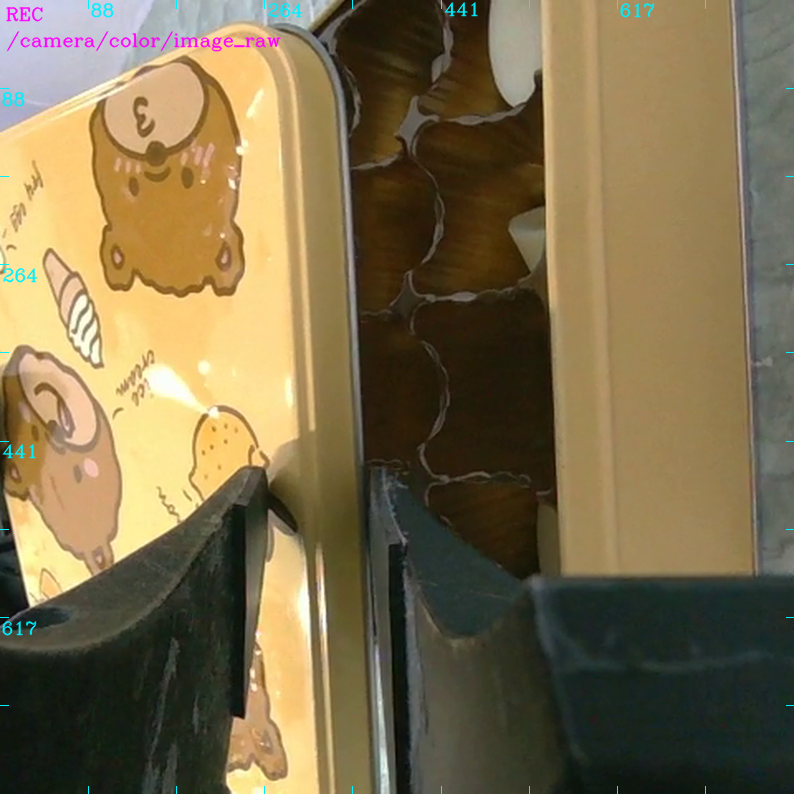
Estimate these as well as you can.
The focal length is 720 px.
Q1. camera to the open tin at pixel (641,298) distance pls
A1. ~14.1 cm.

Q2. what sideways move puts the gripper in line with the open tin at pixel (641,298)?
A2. 6.4 cm right.

